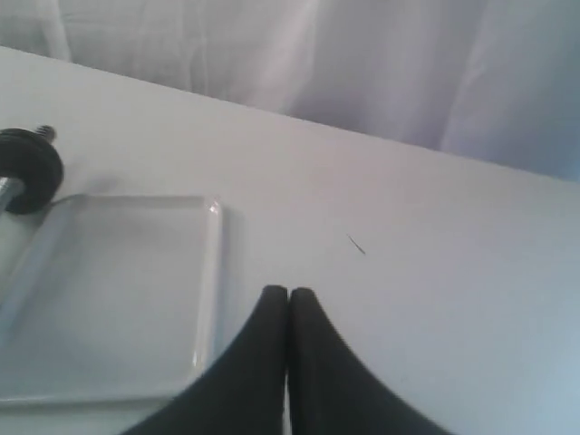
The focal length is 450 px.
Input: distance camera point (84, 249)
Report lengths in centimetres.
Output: 50 centimetres, roughly.
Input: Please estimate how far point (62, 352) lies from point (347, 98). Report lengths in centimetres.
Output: About 57 centimetres.
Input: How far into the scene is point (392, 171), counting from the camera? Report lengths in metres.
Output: I'd estimate 0.62 metres.
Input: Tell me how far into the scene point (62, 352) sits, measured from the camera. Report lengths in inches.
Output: About 16 inches.
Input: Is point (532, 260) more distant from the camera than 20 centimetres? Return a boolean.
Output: true
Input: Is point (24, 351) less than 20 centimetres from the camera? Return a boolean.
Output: false
